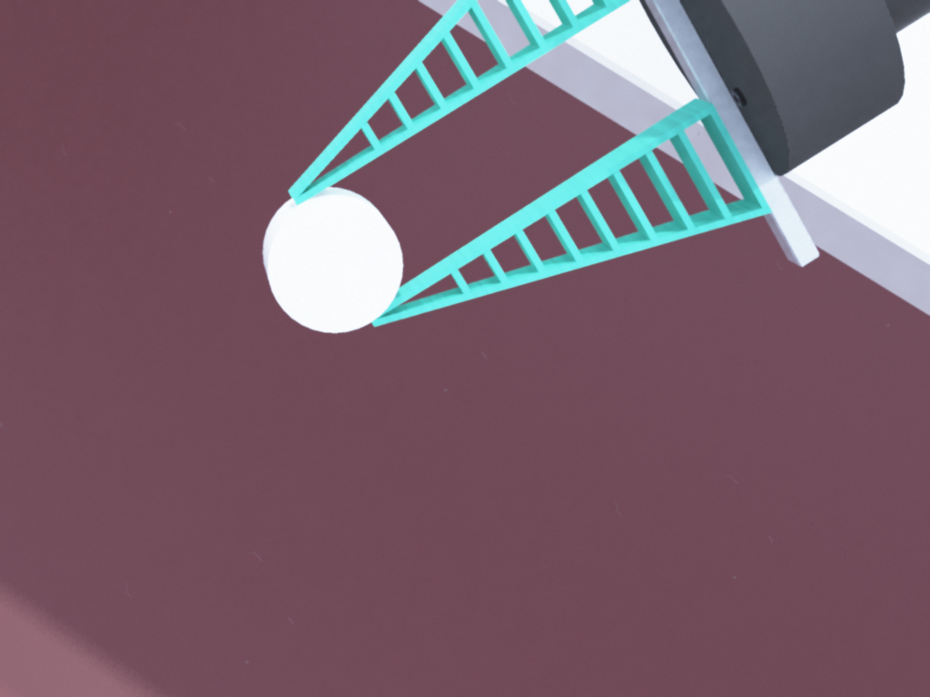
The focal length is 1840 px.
How far is pixel x=892, y=678 to the cylinder @ x=332, y=260? A rough figure will do.

0.9 m

From the camera, how far is pixel x=491, y=145? A rough figure will do.

1.3 m

If you stretched a string from pixel x=645, y=405 straight to pixel x=674, y=114, how long would it be? A rough figure will do.

0.8 m

Compute the norm of the vector from pixel x=241, y=593 to pixel x=290, y=124. A rough figure will do.

0.4 m

